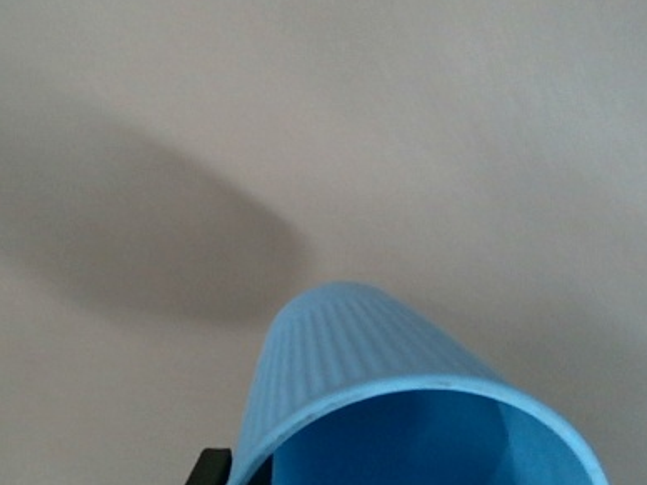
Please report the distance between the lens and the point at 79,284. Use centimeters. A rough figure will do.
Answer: 27cm, roughly.
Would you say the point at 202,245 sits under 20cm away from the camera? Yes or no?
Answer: No.
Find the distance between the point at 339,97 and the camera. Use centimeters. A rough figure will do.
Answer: The depth is 26cm.
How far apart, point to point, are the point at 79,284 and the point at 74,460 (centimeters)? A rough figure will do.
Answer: Close to 9cm.
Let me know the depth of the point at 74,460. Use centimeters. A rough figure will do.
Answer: Close to 30cm.
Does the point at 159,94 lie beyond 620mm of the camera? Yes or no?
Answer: No.
